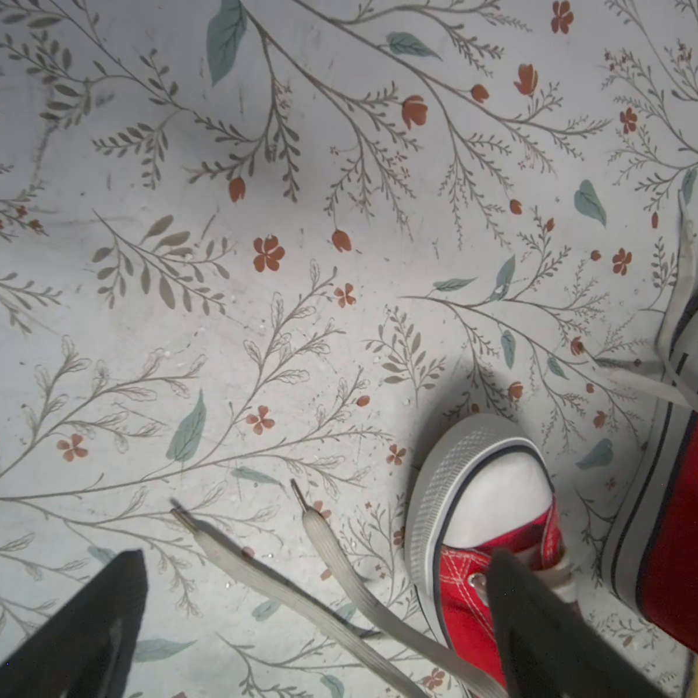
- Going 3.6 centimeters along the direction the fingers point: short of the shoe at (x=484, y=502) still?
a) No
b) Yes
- b
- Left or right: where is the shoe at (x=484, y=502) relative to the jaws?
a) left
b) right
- b
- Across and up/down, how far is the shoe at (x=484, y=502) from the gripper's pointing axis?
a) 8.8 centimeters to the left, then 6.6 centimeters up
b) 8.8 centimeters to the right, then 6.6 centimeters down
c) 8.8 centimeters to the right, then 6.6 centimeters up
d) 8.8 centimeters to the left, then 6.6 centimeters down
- b
